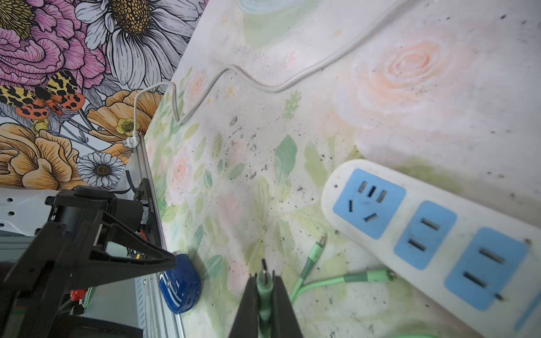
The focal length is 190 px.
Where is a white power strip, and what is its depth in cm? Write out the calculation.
Location: (466, 252)
Opposite edges: (420, 289), (457, 196)
Span in pixels = √((457 − 420)² + (289 − 196)²) = 100 px
True span ≈ 5.1 cm
Depth = focal length × true span ÷ span in pixels = 190 × 5.1 ÷ 100 = 9.7 cm
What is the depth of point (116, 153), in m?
0.611
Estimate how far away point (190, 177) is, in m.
0.344
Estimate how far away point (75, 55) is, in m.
0.448
